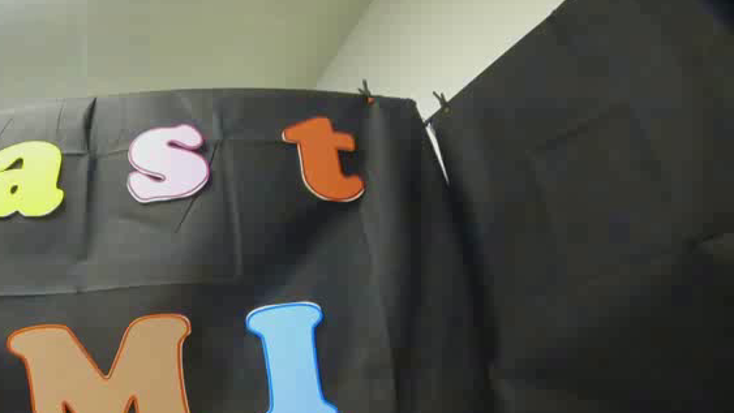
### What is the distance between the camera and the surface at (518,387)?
82.9cm.

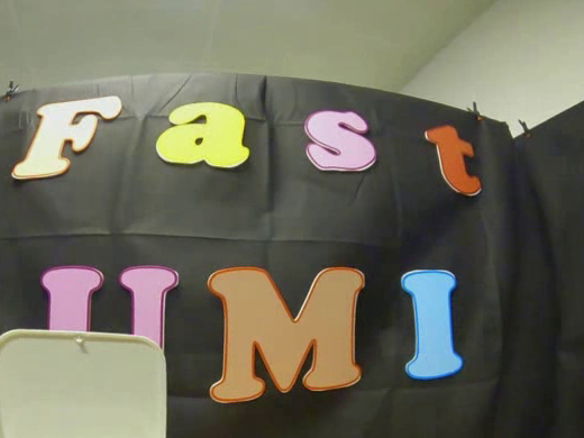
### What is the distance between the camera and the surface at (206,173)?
81.0cm.

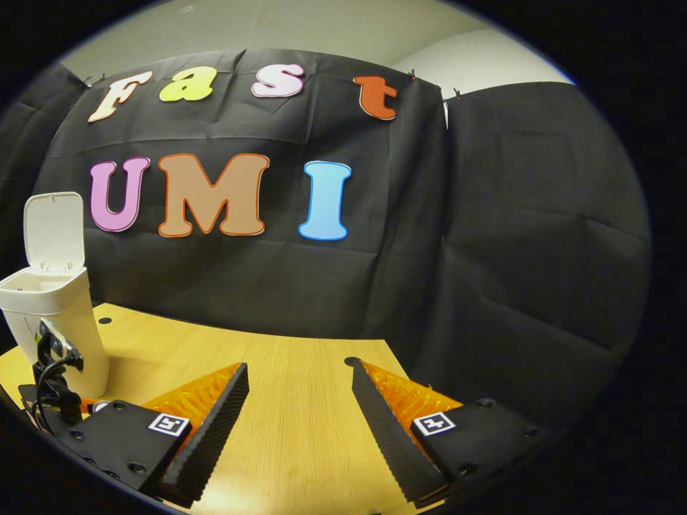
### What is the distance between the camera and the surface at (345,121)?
70.0cm.

